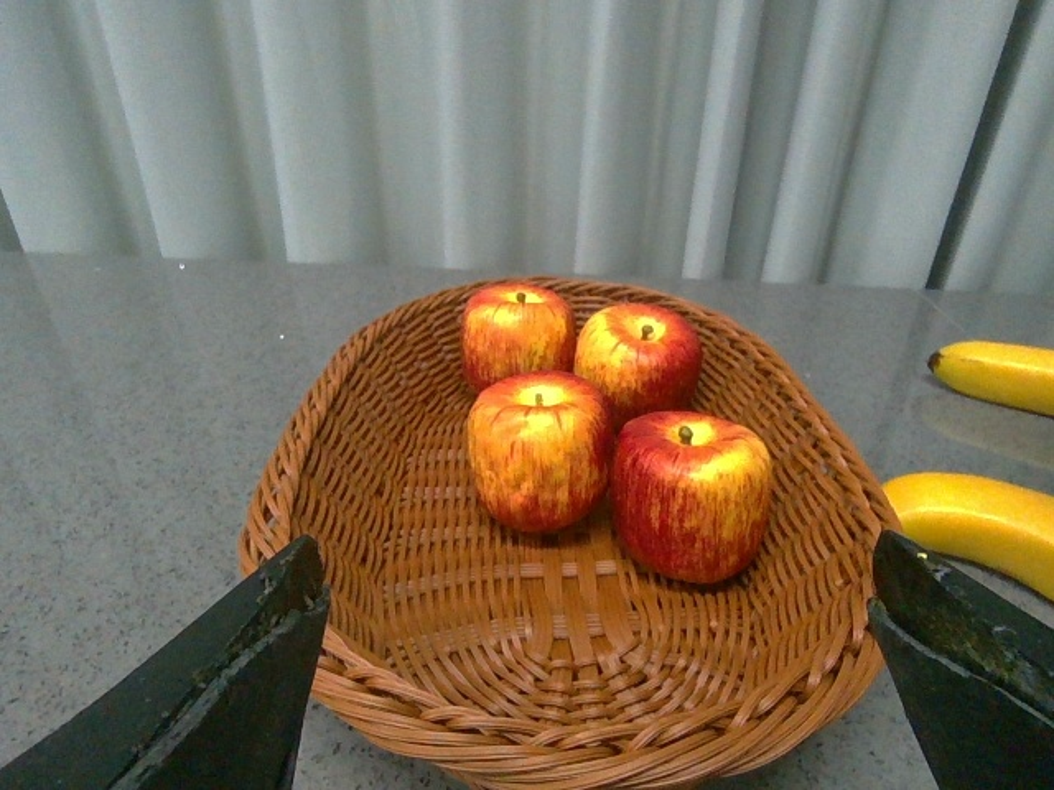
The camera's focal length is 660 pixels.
(1) Would you mind estimating how wide the apples is?
Solution: 65 mm
(2) How long would a straight line from the apples located at (536,453) to the apple basket located at (331,496) be?
Solution: 87 mm
